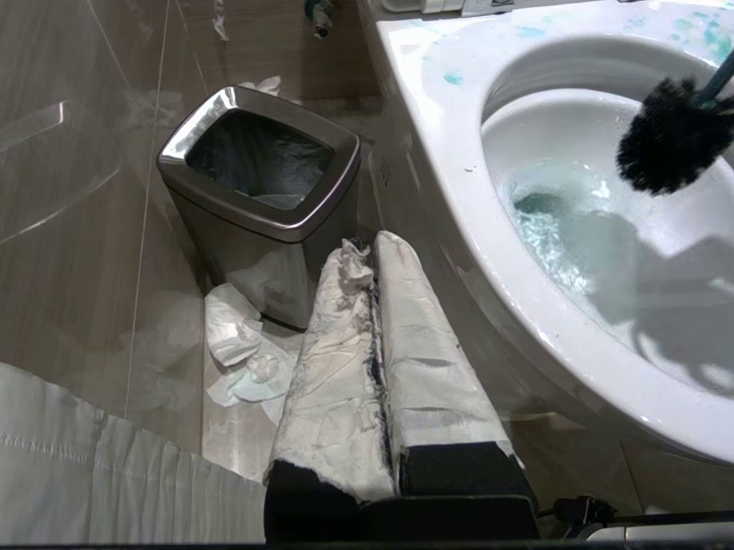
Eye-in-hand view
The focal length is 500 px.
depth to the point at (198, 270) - 88.0 cm.
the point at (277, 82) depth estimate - 109.9 cm.
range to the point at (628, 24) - 58.9 cm.
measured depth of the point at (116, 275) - 50.5 cm.
